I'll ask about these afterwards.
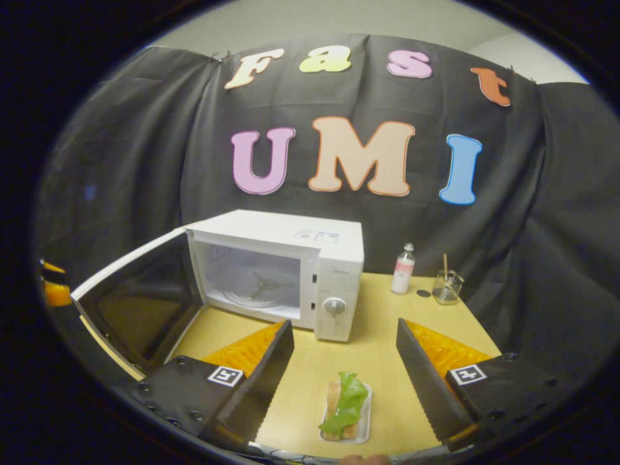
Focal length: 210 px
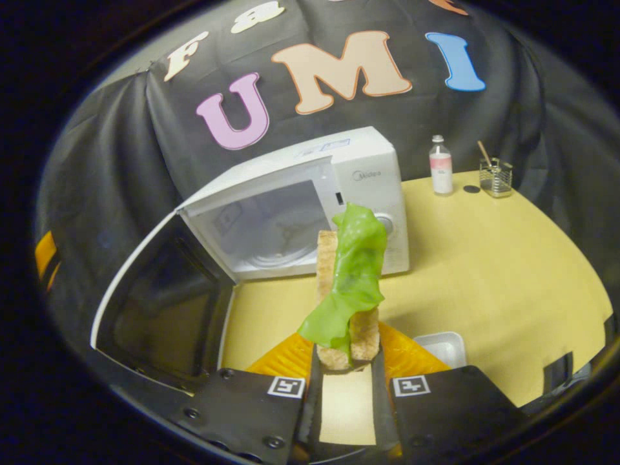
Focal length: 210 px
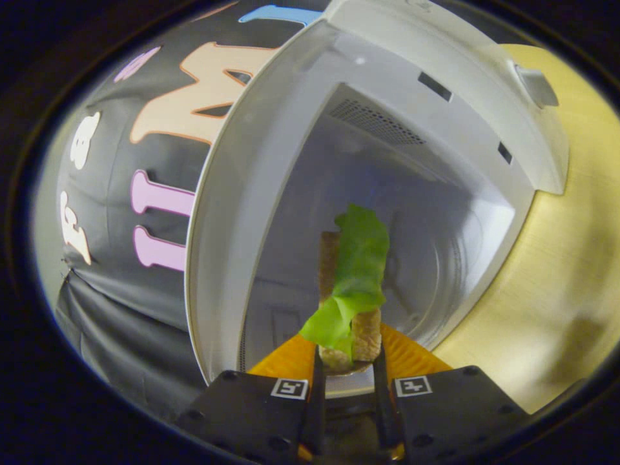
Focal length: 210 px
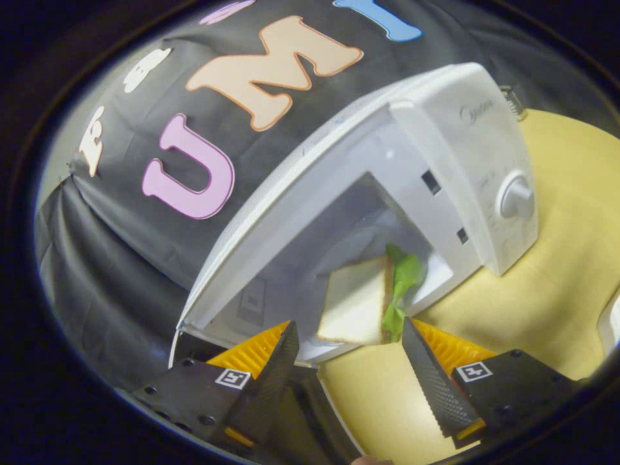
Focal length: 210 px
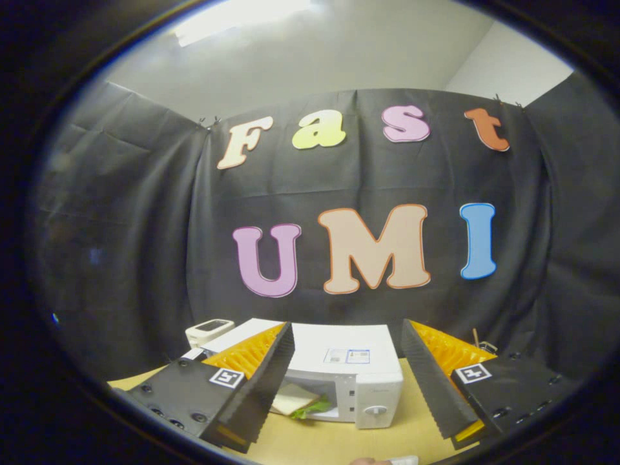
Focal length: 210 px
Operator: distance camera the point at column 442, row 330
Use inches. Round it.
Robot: 21 inches
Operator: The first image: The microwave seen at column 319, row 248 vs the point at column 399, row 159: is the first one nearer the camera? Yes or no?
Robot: yes
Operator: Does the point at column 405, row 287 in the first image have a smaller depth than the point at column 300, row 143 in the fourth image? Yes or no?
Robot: no
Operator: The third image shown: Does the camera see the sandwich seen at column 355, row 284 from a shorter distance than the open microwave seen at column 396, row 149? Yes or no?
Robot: yes
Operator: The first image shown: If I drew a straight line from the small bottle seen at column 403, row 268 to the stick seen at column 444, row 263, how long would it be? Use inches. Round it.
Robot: 7 inches
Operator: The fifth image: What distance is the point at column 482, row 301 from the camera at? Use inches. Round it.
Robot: 19 inches
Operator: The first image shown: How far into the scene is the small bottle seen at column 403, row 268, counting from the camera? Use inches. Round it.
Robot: 23 inches
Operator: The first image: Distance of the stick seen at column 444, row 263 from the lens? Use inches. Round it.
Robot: 23 inches
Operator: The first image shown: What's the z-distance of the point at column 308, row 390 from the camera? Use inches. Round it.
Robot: 11 inches
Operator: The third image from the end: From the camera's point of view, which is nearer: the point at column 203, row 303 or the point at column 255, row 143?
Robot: the point at column 255, row 143
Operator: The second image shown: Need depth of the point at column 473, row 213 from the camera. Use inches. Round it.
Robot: 15 inches
